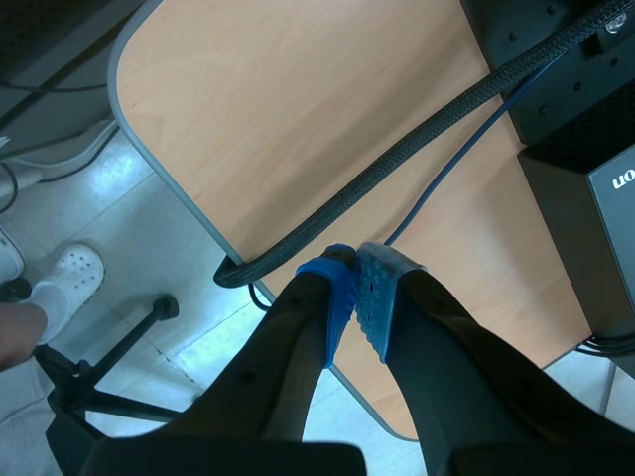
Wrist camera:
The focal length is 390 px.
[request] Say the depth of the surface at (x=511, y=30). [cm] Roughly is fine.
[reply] 27 centimeters.
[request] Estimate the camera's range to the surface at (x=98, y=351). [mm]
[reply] 1157 millimeters.
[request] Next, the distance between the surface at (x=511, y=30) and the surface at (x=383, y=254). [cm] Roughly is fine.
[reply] 25 centimeters.
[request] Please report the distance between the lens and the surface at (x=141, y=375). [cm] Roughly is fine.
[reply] 121 centimeters.
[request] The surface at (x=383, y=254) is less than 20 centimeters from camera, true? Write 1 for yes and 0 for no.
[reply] 1
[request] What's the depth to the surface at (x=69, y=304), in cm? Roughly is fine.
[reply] 93 centimeters.
